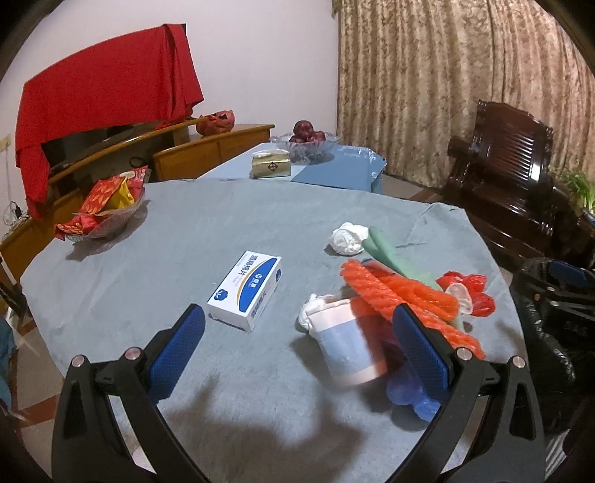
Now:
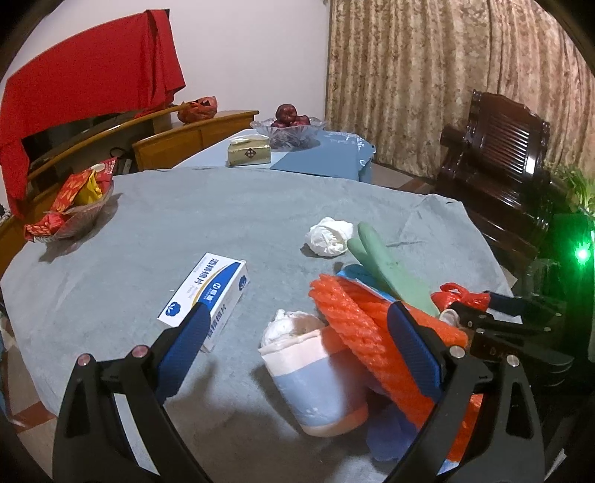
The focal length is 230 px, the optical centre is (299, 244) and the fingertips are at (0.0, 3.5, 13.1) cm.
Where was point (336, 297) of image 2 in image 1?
[361, 272]
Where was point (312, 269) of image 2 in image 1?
[335, 264]
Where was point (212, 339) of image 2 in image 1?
[254, 320]
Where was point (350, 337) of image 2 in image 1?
[373, 297]
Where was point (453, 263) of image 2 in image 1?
[453, 260]
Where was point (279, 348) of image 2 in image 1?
[321, 309]
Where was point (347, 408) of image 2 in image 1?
[371, 359]
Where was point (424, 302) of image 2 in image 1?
[430, 283]
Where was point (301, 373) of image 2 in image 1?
[337, 329]
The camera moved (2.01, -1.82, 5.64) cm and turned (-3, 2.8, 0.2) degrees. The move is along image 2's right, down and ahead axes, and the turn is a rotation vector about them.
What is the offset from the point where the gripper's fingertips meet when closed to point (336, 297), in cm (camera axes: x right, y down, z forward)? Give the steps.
Same point in image 1: (361, 272)
Lens distortion: small
Corrected for the turn = (361, 272) rotated by (3, -2.8, -0.2) degrees = (349, 259)
Parallax in y = 259 − 297 = -38 px
Pixels from centre = 259 − 244 = 15 px
Depth = (focal length × move down − pixels from centre × move ahead) ÷ parallax = (230 × (-1.82) − 15 × 5.64) ÷ (-38) = (-418.6 − 84.6) ÷ (-38) = -503.2 ÷ (-38) = 13.2 cm
Right of the camera = (x − centre x) × depth ÷ focal length = (336 − 299) × 13.2 ÷ 230 = 2.1 cm
Down from the camera = (y − centre y) × depth ÷ focal length = (297 − 244) × 13.2 ÷ 230 = 3.0 cm
Offset = (right, down, depth) − fingertips = (2.1, 3.0, 13.2) − (0.0, 3.5, 13.1) = (2.1, -0.5, 0.1) cm
Between the fingers? maybe
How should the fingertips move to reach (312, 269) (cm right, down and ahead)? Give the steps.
Same point in image 1: (335, 264)
Lens distortion: small
Corrected for the turn = (335, 264) rotated by (3, -2.8, -0.2) degrees = (324, 252)
Parallax in y = 252 − 269 = -17 px
Pixels from centre = 252 − 244 = 8 px
Depth = (focal length × move down − pixels from centre × move ahead) ÷ parallax = (230 × (-1.82) − 8 × 5.64) ÷ (-17) = (-418.6 − 45.12) ÷ (-17) = -463.72 ÷ (-17) = 27.3 cm
Right of the camera = (x − centre x) × depth ÷ focal length = (312 − 299) × 27.3 ÷ 230 = 1.5 cm
Down from the camera = (y − centre y) × depth ÷ focal length = (269 − 244) × 27.3 ÷ 230 = 3.0 cm
Offset = (right, down, depth) − fingertips = (1.5, 3.0, 27.3) − (0.0, 3.5, 13.1) = (1.5, -0.5, 14.2) cm
Between the fingers? no
